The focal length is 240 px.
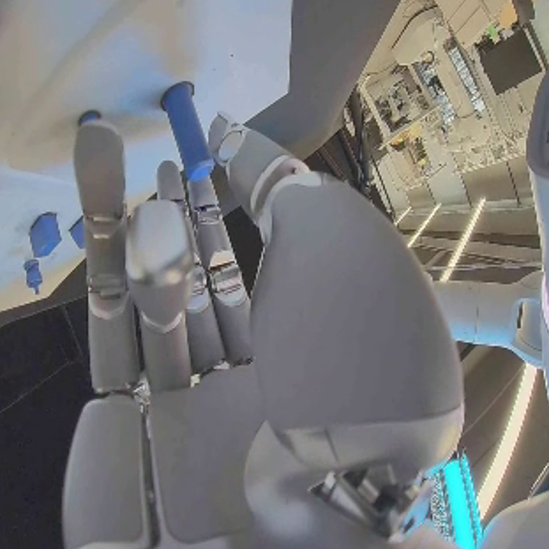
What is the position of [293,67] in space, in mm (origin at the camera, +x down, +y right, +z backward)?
(-143, 18, -174)

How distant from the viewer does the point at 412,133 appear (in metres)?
2.463

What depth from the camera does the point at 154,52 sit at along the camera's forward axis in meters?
0.082

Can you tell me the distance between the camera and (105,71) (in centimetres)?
7.1

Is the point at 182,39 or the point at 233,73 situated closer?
the point at 182,39

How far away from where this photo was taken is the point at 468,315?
341mm

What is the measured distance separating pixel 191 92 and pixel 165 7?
0.186ft

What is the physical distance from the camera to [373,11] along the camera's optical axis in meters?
0.149

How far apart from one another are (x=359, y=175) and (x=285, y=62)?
552 mm

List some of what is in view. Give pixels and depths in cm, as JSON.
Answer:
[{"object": "blue peg", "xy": [186, 127], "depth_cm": 10.7}]

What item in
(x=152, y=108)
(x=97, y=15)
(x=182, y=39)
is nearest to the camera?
(x=97, y=15)

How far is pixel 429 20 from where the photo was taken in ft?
4.319

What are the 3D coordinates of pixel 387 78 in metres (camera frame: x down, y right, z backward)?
(-2.050, 1.559, -2.516)

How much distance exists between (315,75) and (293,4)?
115mm

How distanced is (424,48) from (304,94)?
257.2cm

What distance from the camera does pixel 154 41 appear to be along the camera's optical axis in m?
0.077

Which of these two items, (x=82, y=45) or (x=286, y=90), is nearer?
(x=82, y=45)

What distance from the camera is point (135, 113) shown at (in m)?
0.107
